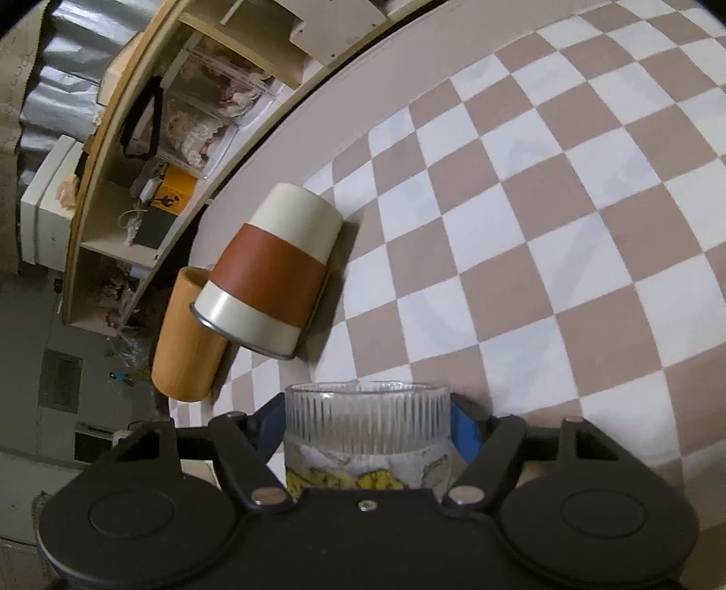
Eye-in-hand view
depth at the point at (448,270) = 7.0 inches
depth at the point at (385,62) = 13.5 inches
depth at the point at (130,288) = 39.4 inches
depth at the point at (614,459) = 2.4 inches
